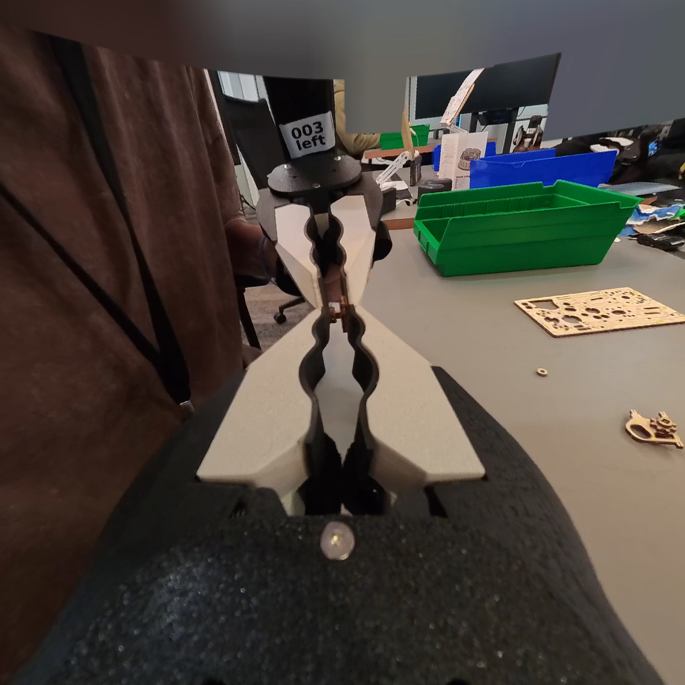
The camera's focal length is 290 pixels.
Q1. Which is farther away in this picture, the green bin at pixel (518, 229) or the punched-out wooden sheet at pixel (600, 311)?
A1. green bin

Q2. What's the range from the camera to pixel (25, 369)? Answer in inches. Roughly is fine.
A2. 5

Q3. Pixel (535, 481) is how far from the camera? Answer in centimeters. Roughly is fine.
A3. 6

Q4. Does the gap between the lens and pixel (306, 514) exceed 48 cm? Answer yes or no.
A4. no

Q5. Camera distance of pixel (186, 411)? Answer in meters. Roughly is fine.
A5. 0.24

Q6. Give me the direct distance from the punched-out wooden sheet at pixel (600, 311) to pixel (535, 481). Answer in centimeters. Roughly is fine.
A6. 44

